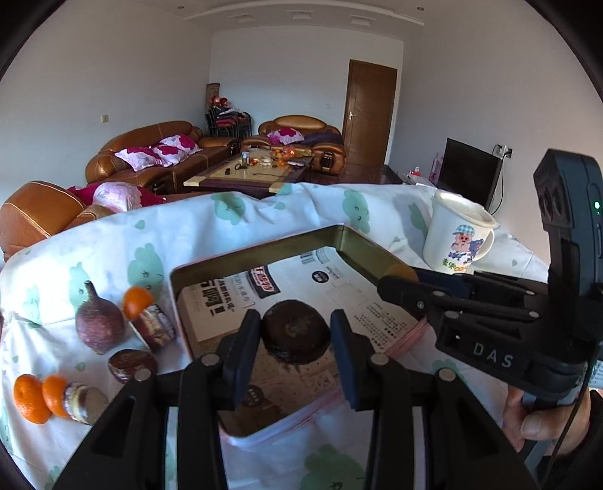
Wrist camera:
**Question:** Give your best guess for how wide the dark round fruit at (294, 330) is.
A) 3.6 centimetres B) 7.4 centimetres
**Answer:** A) 3.6 centimetres

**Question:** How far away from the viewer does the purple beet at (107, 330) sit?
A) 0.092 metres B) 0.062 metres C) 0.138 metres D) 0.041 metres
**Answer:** C) 0.138 metres

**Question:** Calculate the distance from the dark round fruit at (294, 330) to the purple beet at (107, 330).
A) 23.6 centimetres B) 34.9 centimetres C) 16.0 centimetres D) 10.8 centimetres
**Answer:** C) 16.0 centimetres

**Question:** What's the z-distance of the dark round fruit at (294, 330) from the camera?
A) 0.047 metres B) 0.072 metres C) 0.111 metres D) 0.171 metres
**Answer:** C) 0.111 metres

